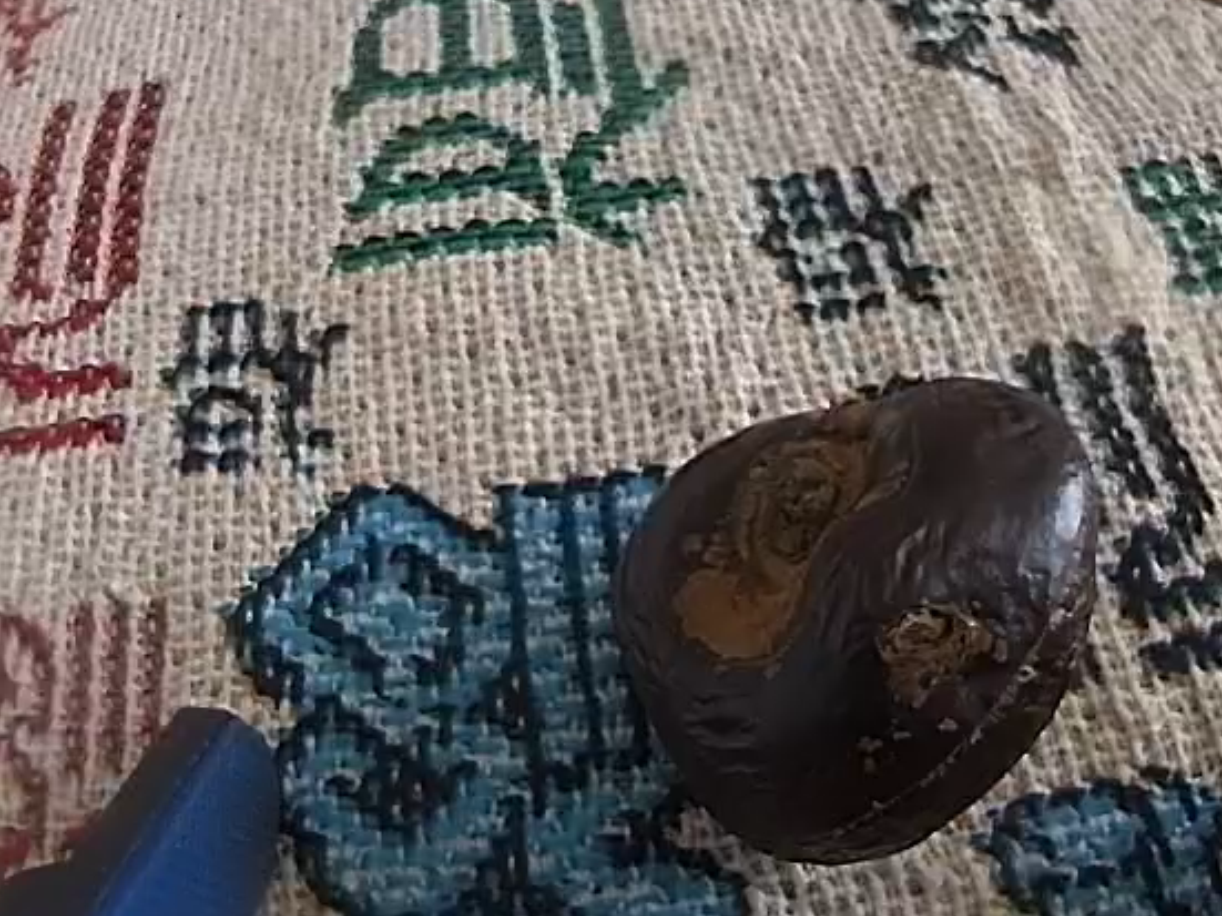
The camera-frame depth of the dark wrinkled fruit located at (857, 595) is 0.096 meters.
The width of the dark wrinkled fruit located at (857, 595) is 0.037 meters.
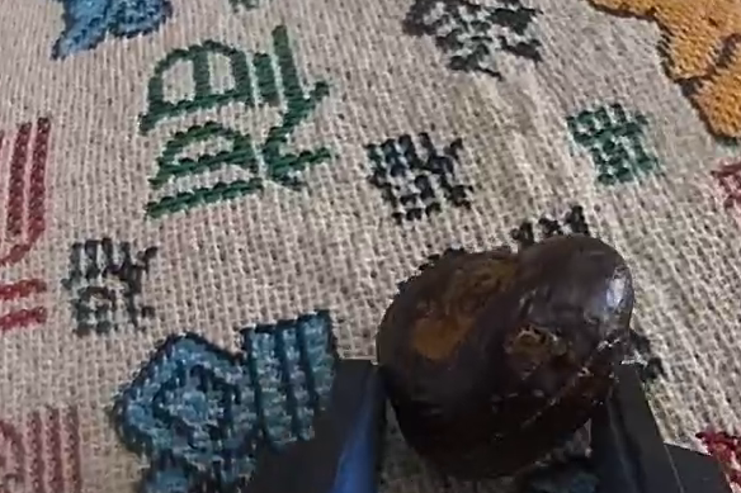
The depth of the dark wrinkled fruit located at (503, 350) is 0.108 meters.
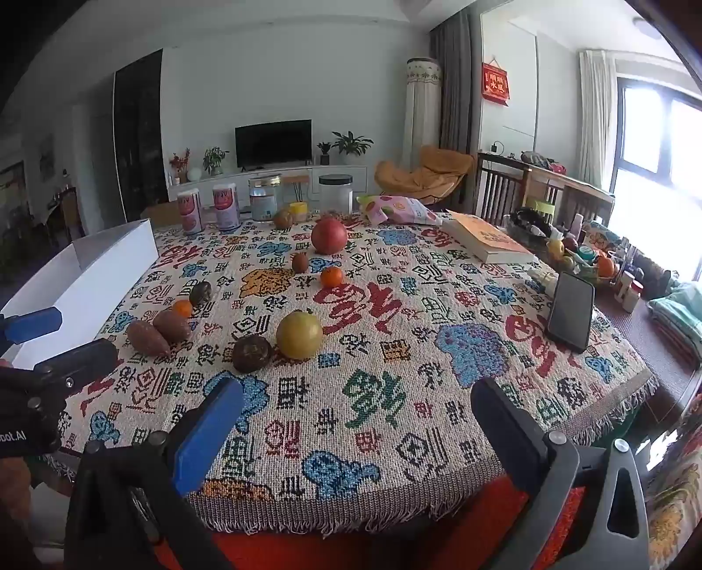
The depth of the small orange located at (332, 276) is 0.401 meters.
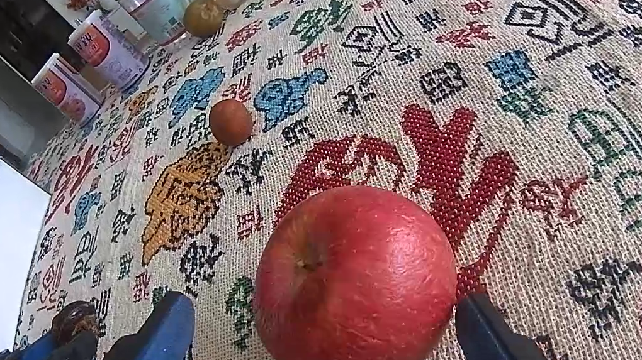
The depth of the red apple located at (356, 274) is 0.105 meters.
